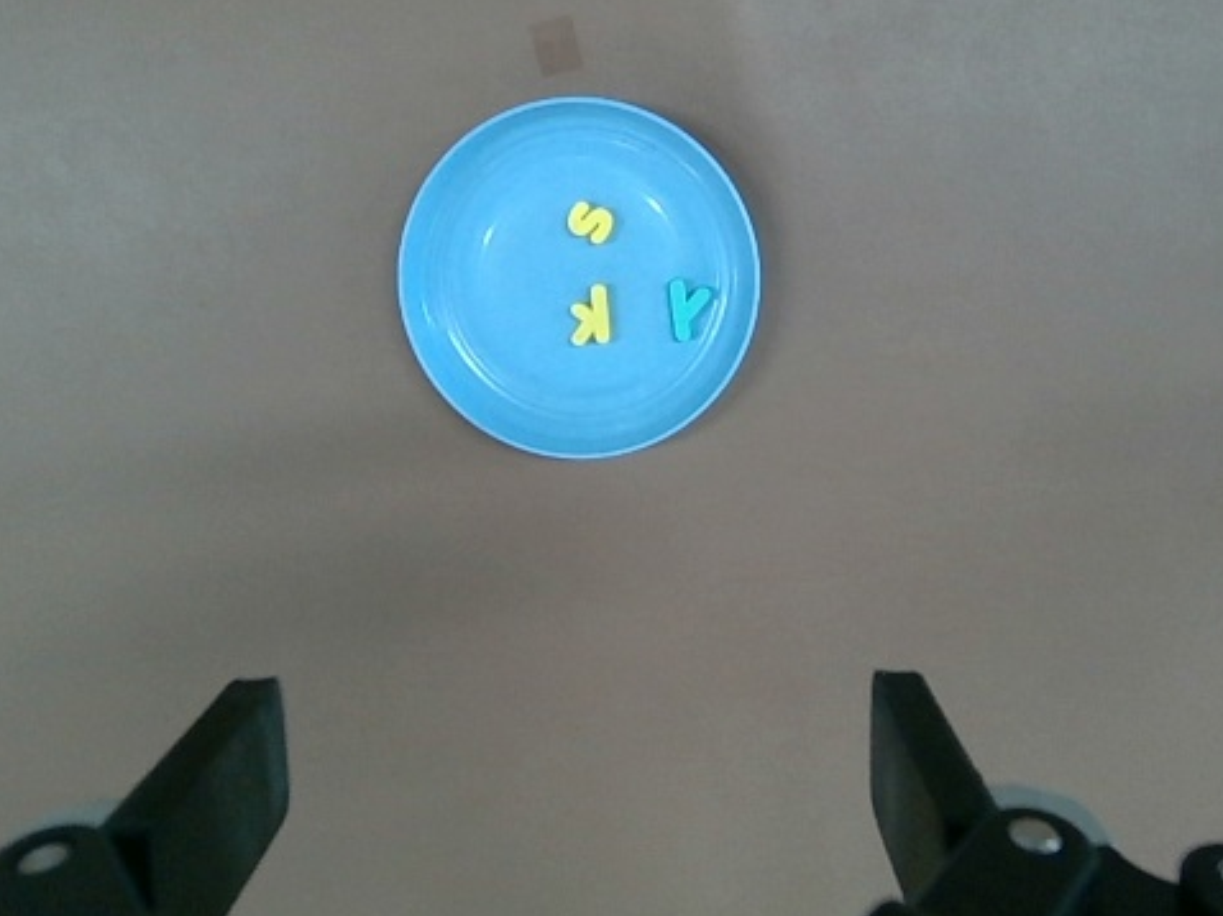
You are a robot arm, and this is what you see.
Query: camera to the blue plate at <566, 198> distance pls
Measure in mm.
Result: 554 millimetres
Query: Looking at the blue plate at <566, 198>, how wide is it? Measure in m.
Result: 0.197 metres
